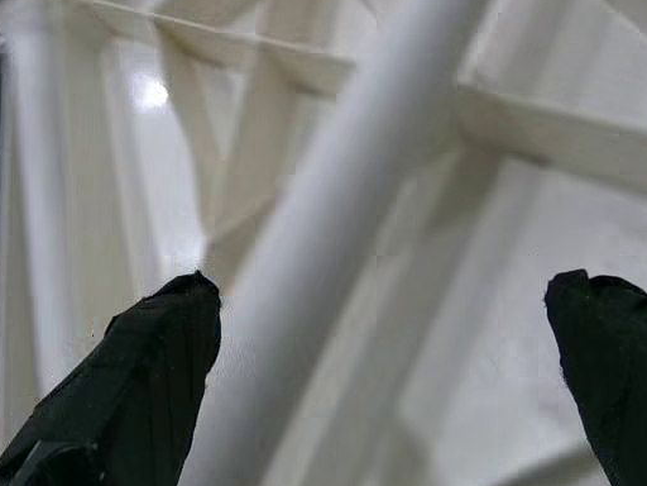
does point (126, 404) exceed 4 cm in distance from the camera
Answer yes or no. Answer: Yes.
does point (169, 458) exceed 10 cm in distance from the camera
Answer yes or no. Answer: No.
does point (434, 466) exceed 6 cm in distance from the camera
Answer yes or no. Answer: Yes.
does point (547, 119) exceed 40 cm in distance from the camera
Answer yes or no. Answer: No.
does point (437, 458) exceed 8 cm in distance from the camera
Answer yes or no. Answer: Yes.
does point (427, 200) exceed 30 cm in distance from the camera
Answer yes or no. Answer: No.
